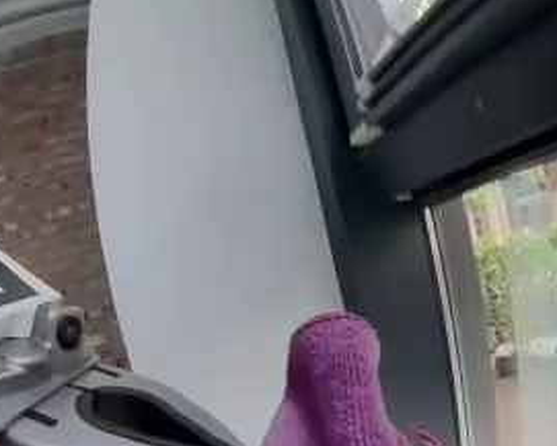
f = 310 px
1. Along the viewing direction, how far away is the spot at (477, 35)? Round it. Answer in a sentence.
I'd say 0.18 m.
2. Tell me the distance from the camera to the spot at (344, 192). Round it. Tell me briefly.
Around 0.34 m.
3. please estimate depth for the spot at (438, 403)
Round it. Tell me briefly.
Somewhere near 0.31 m.
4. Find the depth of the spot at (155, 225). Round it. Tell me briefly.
Close to 0.33 m.
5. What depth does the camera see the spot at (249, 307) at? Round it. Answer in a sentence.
The depth is 0.34 m.
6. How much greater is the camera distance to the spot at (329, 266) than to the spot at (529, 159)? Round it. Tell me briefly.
0.16 m, approximately.
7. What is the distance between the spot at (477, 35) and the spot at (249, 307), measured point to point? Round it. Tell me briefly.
Best guess: 0.32 m.
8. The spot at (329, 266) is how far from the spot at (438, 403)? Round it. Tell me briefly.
About 0.23 m apart.
